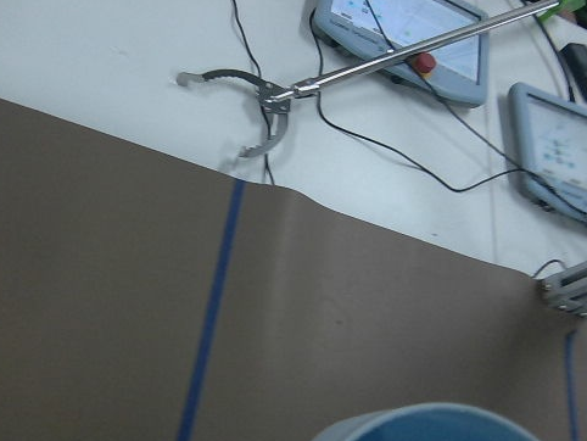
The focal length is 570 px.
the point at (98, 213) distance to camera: 46.0 centimeters
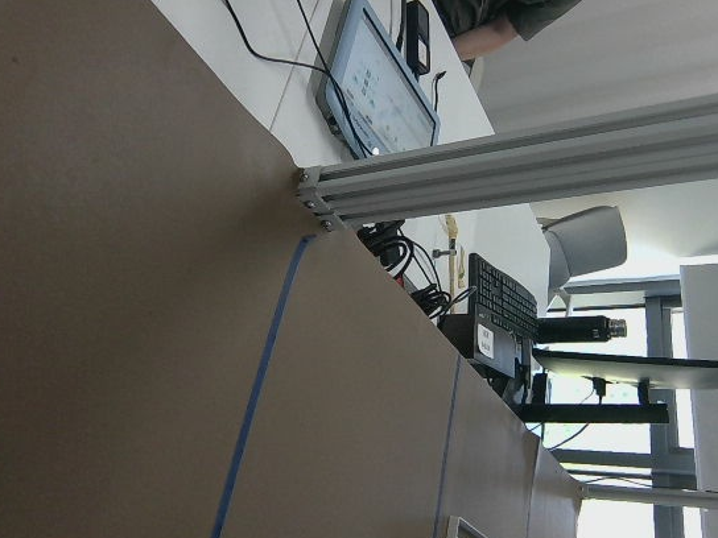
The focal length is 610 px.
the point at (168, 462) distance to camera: 43.7 centimeters
